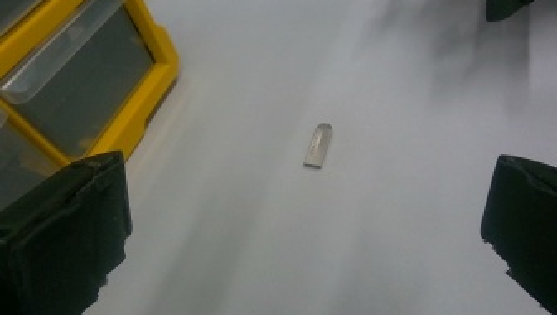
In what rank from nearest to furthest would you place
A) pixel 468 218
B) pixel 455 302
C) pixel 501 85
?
pixel 455 302, pixel 468 218, pixel 501 85

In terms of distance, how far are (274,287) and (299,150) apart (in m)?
0.10

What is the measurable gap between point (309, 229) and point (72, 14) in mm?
208

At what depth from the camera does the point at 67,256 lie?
0.07 metres

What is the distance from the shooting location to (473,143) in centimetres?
24.8

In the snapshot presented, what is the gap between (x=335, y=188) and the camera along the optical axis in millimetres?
246

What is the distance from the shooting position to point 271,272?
0.22m

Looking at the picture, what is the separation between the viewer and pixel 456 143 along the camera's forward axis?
0.820 ft

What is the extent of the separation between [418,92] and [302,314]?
187mm

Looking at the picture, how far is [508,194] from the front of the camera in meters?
0.08

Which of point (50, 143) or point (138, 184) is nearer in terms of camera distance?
point (50, 143)

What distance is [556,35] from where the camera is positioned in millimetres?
290

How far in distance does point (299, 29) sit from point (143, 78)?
156 millimetres

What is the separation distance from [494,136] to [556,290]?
0.665ft

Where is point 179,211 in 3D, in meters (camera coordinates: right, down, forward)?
(-0.070, 0.038, 0.256)

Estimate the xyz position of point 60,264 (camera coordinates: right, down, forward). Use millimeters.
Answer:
(-39, 19, 64)

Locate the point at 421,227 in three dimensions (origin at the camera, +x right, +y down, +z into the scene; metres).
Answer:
(0.087, 0.043, 0.221)

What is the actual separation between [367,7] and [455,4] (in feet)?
0.26

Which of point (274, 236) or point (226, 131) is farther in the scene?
point (226, 131)

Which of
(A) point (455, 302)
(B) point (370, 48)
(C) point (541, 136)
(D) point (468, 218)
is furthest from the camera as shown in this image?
(B) point (370, 48)

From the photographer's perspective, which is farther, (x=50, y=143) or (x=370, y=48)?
(x=370, y=48)

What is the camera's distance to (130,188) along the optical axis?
0.905 ft

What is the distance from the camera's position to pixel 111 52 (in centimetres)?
27.1
